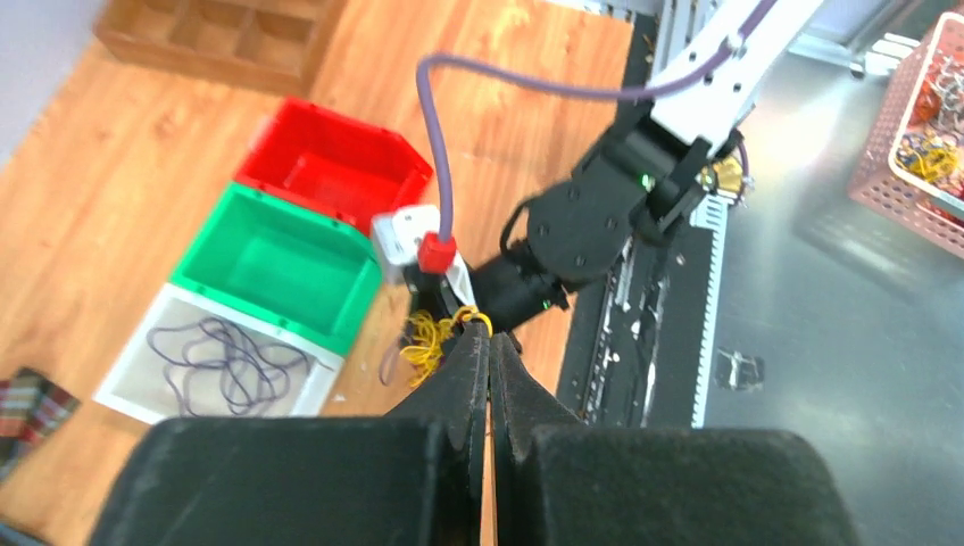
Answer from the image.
- the green bin seen at (272, 267) length estimate: 183 mm
- lens-to-green bin seen at (272, 267) distance: 565 mm
- gripper opening for the green bin seen at (272, 267): 118 mm
- more distant: the red bin seen at (331, 171) or the white bin seen at (131, 386): the red bin
